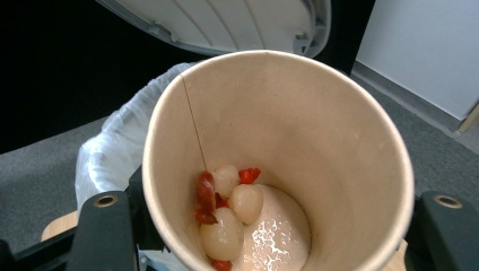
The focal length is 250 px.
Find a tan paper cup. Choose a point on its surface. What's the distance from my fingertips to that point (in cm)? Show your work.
Where the fingertips would meet: at (258, 154), depth ≈ 11.2 cm
Tan paper cup: at (261, 110), depth ≈ 12.5 cm
Forward = object depth - fingertip depth = 12.5 - 11.2 = 1.3 cm
Right of the fingertips ≈ 0.3 cm
Down from the fingertips ≈ -2.2 cm
Distance = √(forward² + right² + down²) = √(1.3² + 0.3² + (-2.2)²) = 2.6 cm
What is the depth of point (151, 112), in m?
0.29
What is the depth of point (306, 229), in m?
0.15
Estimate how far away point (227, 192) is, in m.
0.14
